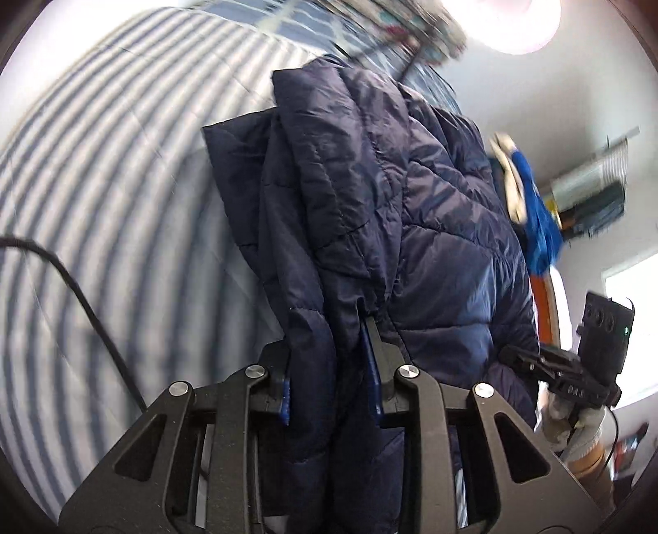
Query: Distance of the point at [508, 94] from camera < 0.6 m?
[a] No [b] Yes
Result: a
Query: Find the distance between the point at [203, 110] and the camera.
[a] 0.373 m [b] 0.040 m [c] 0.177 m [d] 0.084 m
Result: c
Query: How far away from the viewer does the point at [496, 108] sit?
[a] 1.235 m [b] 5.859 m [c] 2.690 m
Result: a
